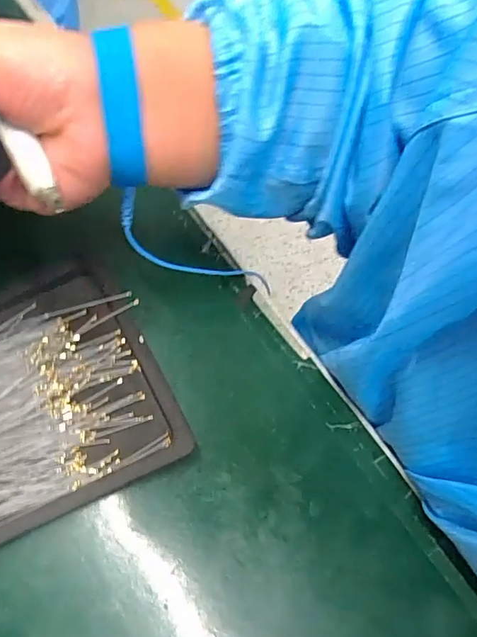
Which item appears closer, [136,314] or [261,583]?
[261,583]

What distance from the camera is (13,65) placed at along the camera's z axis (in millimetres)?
213

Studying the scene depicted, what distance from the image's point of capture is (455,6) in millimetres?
225

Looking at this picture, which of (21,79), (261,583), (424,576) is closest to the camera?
(21,79)

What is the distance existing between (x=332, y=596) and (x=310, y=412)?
0.118 meters

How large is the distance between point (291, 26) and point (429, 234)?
0.110 m

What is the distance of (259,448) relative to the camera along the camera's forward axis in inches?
11.72

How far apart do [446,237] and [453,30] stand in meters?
0.075

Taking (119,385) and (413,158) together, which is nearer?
(413,158)

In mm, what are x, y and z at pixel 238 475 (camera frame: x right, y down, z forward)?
(0, 106, 288)

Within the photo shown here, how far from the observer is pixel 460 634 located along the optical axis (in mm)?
271

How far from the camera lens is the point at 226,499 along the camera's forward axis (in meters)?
0.280

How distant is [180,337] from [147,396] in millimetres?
52

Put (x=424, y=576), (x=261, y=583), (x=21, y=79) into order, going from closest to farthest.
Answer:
(x=21, y=79) < (x=261, y=583) < (x=424, y=576)

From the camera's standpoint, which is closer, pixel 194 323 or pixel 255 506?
pixel 255 506

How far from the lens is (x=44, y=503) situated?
24.0 cm

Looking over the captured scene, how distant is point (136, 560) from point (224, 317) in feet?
0.586

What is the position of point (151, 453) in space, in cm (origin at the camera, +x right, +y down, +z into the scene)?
(-5.5, 8.7, 26.9)

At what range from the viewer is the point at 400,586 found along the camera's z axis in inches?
10.98

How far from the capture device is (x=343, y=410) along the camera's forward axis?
0.318m

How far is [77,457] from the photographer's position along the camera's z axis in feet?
0.844

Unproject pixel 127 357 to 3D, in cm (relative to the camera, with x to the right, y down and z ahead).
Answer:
(-7.5, 2.8, 29.2)

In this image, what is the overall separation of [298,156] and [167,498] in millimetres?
205
